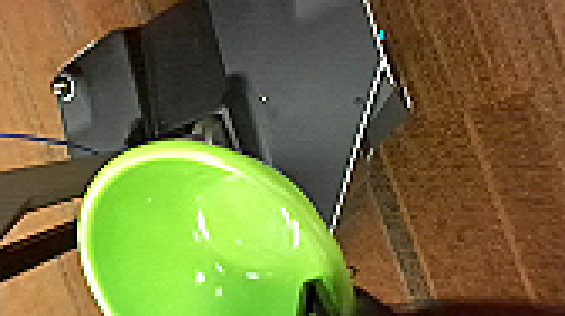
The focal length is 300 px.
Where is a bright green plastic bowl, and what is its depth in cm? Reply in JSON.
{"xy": [206, 243], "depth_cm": 16.9}
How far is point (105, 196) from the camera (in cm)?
13.5
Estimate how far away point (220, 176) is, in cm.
16.0
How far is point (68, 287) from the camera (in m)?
1.128
